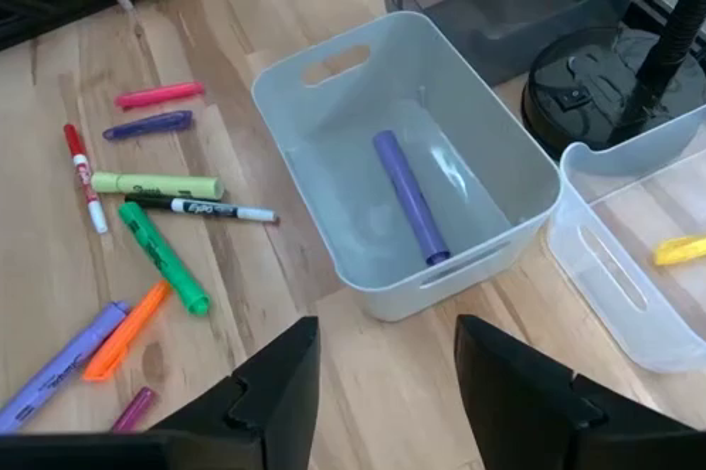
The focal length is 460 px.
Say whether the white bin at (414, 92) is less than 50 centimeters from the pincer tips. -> yes
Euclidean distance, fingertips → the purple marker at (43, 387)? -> 31.4 centimeters from the fingertips.
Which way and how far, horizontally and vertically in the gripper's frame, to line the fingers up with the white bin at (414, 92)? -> To center the white bin at (414, 92) on the tool axis, the gripper moves 4.4 centimeters to the right and 4.8 centimeters up.
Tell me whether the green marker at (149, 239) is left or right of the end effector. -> My answer: left.
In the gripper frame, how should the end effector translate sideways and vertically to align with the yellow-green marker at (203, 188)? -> The sideways and vertical offset from the gripper's axis to the yellow-green marker at (203, 188) is 12.9 centimeters to the left and 2.5 centimeters down.
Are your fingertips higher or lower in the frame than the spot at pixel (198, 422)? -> The fingertips are higher in the frame.
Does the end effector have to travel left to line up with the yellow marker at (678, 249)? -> no
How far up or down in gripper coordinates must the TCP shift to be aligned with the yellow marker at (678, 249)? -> The up/down move of the end effector in its own frame that lines it up with the yellow marker at (678, 249) is 4.5 centimeters down.
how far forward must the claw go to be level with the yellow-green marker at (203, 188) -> Roughly 27.3 centimeters ahead of the tips.
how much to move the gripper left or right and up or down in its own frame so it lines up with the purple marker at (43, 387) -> To line the gripper up with the purple marker at (43, 387) in its own frame, it should move 22.4 centimeters to the left and 14.2 centimeters down.
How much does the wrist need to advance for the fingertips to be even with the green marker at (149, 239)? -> That'd be 24.4 centimeters.
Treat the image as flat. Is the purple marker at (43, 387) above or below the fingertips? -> In the image, the purple marker at (43, 387) is below the fingertips.
